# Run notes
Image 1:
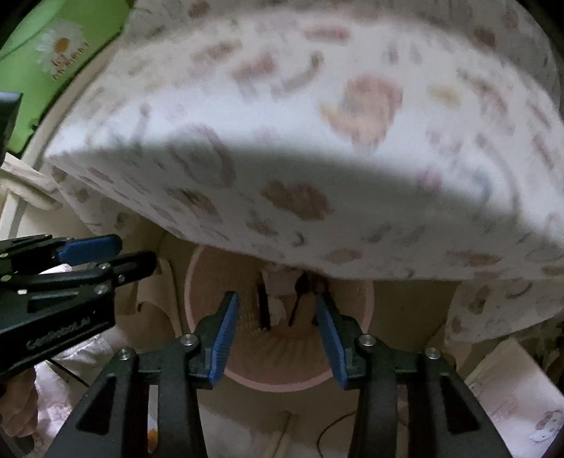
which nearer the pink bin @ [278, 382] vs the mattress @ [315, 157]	the mattress
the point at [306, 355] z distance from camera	306 millimetres
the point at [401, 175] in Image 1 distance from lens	62 millimetres
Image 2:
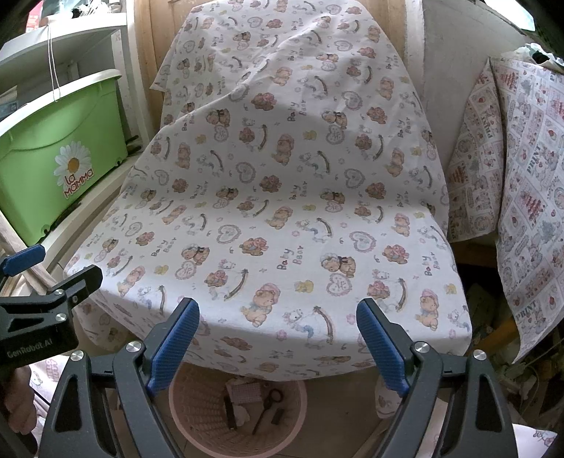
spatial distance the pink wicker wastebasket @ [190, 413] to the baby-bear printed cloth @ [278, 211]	411 millimetres
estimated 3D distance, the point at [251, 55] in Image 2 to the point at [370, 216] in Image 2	376 millimetres
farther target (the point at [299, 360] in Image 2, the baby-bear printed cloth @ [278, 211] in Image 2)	the baby-bear printed cloth @ [278, 211] in Image 2
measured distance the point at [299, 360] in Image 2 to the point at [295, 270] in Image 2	98 millimetres
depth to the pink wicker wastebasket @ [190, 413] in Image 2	292 millimetres
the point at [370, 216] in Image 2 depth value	299 millimetres
